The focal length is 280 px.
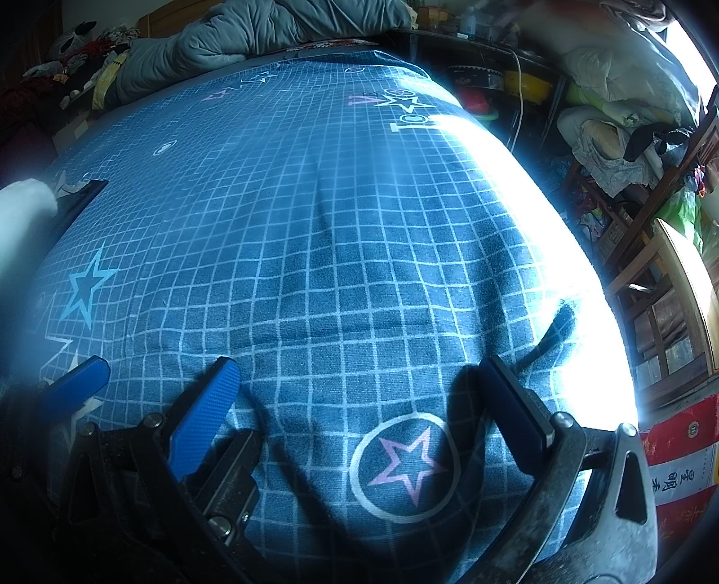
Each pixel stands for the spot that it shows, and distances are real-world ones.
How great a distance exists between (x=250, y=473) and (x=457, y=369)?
0.077 meters

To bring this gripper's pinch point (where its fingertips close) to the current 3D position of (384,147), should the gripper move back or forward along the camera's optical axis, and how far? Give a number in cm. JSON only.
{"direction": "forward", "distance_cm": 3.7}

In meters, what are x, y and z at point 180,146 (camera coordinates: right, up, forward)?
(-0.192, 0.153, 0.238)

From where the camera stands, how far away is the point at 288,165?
16.4 cm

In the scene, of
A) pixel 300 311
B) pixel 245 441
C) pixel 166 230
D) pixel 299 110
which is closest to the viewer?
pixel 245 441

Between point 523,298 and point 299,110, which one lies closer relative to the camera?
point 523,298

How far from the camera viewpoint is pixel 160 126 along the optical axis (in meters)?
0.326

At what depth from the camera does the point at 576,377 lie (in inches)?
3.03

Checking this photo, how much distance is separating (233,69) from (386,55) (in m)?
0.508

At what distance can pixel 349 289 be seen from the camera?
0.342 ft

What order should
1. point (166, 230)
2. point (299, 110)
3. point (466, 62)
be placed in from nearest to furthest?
point (166, 230), point (299, 110), point (466, 62)

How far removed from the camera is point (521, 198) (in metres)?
0.134

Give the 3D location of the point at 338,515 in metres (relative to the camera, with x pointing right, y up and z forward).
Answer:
(-0.005, -0.070, 0.062)

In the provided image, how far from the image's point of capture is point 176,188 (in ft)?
0.562

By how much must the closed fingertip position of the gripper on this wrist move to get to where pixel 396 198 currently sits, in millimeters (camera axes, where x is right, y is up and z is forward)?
(20, 79, 4)

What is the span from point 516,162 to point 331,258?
17.5 cm

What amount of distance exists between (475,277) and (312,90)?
318 mm

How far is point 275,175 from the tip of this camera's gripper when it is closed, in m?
0.118

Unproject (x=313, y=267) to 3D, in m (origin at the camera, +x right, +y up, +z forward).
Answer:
(-0.016, 0.007, 0.112)

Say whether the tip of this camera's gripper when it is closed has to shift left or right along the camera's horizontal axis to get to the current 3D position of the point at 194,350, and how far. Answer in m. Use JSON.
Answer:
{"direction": "left", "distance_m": 0.065}

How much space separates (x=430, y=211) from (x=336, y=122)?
0.132 metres

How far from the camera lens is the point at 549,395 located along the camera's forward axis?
0.076 meters

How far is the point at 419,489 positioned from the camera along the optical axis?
66mm

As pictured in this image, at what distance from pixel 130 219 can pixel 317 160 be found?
0.492 ft

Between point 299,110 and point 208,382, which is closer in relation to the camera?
point 208,382

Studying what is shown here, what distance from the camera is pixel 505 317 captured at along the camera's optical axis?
0.311 feet

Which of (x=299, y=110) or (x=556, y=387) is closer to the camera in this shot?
(x=556, y=387)
